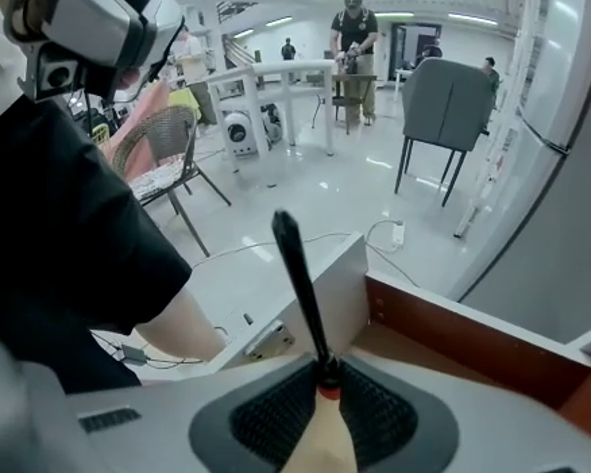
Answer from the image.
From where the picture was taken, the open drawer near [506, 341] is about 11.9 cm away.
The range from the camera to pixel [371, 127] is 235.8 cm.
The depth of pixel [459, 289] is 55.0 cm.
